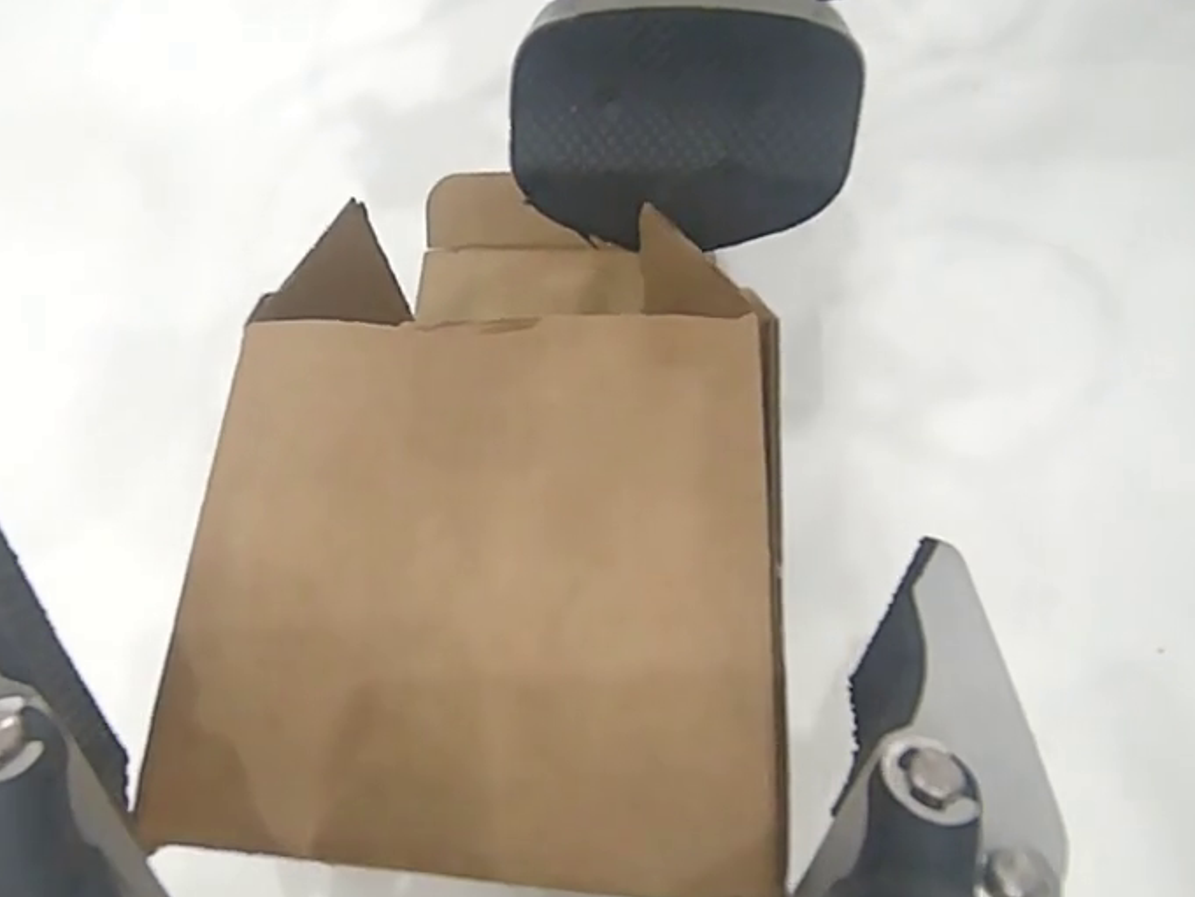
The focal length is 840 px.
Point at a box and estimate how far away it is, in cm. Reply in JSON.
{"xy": [483, 624], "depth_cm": 10.0}
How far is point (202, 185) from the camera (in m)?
0.27
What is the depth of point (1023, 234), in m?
0.21
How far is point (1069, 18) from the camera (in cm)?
23.8
